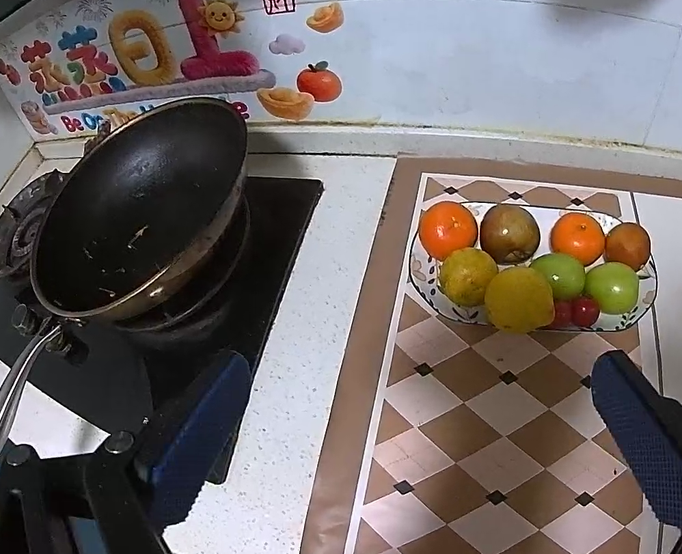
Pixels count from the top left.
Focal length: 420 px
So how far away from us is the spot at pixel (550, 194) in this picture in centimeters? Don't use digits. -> forty-eight centimetres
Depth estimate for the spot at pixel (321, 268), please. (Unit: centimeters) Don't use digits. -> fifty centimetres
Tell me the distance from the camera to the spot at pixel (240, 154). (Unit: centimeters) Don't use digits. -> forty centimetres
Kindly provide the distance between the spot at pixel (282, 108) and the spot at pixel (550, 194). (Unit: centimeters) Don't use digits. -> thirty-nine centimetres
